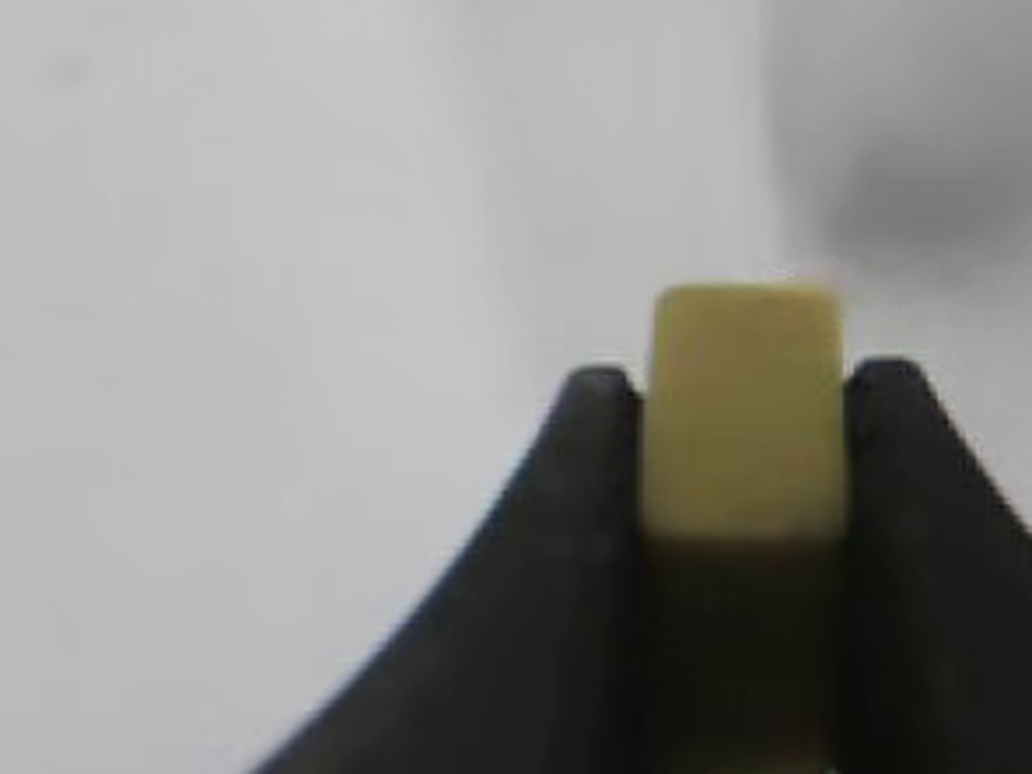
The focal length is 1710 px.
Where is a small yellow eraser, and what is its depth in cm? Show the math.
Pixel: (750, 365)
Edge pixels: (648, 574), (837, 574)
Size in the image = 837 - 648 = 189 px
True size: about 1.1 cm
Distance = focal length * true size / size in the image = 1710 * 1.1 / 189 = 10.0 cm
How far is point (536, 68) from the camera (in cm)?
14.3
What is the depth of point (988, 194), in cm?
14.4
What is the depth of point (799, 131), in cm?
14.3
